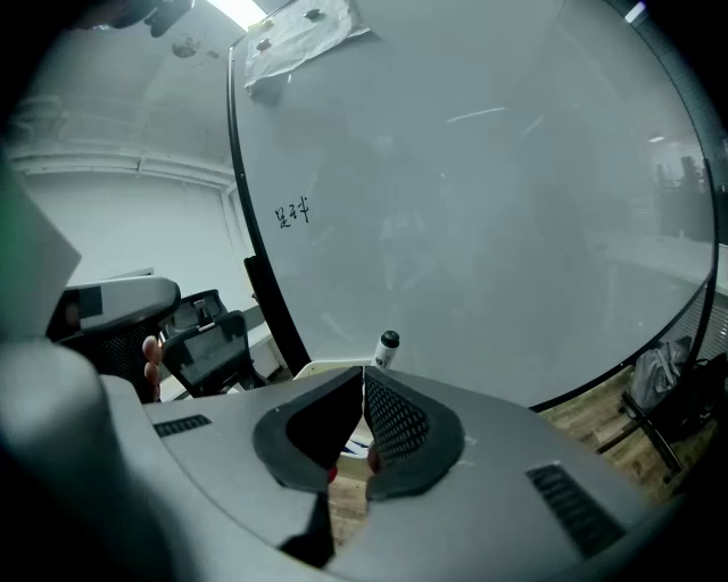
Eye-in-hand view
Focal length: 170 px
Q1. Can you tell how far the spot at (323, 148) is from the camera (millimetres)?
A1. 149 mm.

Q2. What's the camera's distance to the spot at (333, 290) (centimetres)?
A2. 19.0 cm.

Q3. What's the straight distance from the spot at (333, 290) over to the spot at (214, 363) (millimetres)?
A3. 994 mm.

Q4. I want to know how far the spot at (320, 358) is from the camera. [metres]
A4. 0.224 m.

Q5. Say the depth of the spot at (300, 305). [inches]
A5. 8.2 in.

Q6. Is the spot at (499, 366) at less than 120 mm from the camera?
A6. No.

